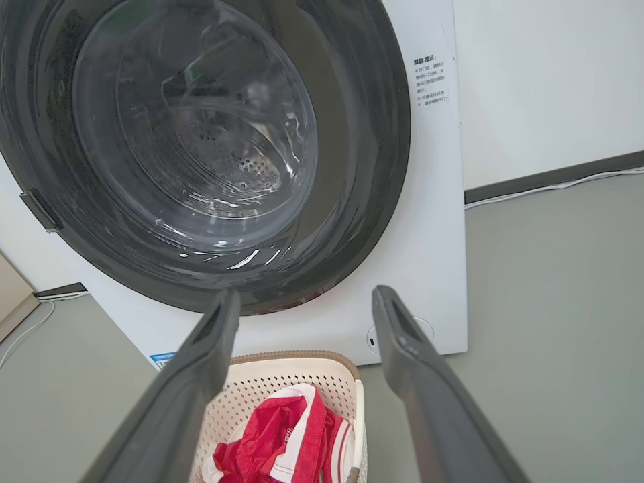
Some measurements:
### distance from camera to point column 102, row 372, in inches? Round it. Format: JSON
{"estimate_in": 32}

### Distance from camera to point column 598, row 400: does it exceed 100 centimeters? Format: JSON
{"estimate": false}

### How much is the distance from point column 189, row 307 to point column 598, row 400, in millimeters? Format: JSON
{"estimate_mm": 592}

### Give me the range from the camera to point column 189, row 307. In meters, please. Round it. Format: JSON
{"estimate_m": 0.47}

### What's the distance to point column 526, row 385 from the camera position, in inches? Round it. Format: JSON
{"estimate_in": 20}

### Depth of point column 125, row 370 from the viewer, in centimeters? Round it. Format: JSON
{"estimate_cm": 78}

